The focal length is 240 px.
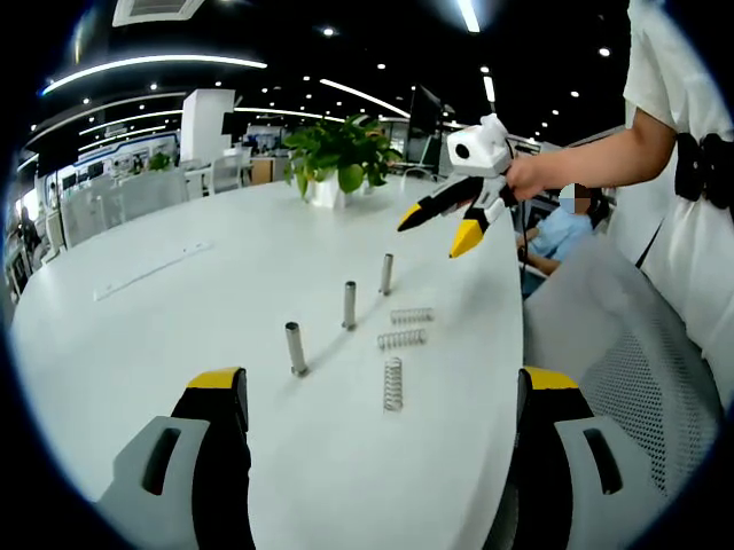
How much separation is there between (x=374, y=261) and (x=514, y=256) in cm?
37.8

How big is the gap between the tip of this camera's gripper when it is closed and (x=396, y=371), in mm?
116

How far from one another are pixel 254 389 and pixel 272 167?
15.173 ft

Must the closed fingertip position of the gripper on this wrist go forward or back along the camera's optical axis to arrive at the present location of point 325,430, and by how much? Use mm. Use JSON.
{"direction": "forward", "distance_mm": 43}

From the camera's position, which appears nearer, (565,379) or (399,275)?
(565,379)

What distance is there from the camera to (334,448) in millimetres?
145

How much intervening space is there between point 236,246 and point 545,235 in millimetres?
1197

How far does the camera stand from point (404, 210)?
2.661 feet

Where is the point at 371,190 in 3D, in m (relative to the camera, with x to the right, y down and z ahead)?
(-0.022, -0.342, 1.022)

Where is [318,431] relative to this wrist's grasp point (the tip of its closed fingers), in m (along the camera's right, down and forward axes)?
(-0.049, 0.070, 0.041)

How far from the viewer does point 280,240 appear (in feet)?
1.57

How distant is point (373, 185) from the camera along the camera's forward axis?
760 millimetres

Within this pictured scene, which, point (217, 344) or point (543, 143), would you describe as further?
point (543, 143)

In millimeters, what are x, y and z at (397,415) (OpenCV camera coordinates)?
(18, 124, 178)

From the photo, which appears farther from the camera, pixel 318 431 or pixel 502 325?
pixel 502 325

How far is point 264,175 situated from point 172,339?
4606 millimetres

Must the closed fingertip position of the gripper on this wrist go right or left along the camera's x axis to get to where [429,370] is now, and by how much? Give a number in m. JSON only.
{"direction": "right", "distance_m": 0.050}

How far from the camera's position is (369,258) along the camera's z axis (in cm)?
44.4

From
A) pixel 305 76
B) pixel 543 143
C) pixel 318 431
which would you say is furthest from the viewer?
pixel 543 143

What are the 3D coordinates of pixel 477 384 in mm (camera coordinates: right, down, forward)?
(103, 117, 210)

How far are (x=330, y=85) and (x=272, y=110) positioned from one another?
5.728ft

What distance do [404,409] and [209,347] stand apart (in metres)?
0.21

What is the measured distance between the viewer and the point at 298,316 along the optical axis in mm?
280

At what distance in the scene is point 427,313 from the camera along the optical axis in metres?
0.31

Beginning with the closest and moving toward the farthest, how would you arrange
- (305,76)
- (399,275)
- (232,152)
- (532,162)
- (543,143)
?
(532,162) → (399,275) → (232,152) → (305,76) → (543,143)

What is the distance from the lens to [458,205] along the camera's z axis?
0.34 metres

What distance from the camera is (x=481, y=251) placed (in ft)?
1.79
